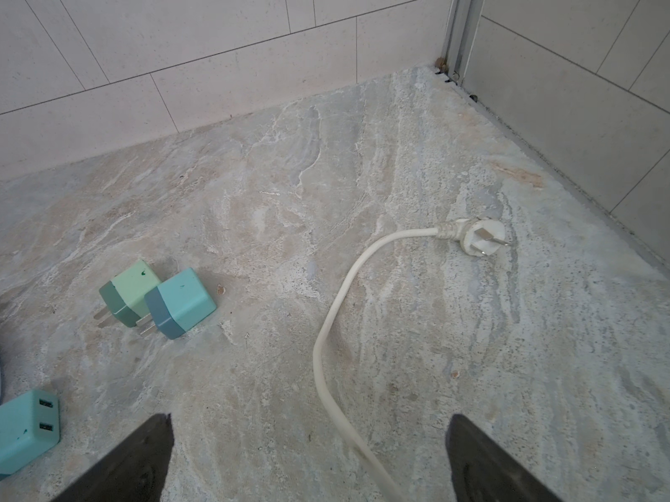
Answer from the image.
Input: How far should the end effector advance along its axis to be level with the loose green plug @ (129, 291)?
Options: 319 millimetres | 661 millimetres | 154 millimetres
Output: 154 millimetres
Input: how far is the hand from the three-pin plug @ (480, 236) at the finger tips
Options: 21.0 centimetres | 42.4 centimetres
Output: 21.0 centimetres
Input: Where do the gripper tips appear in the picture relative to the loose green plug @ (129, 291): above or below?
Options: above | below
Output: below
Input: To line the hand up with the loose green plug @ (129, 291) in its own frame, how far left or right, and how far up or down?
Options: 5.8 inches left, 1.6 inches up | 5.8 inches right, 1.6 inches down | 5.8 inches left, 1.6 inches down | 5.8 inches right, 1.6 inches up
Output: 5.8 inches left, 1.6 inches down
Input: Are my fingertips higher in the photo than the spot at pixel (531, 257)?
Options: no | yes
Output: no
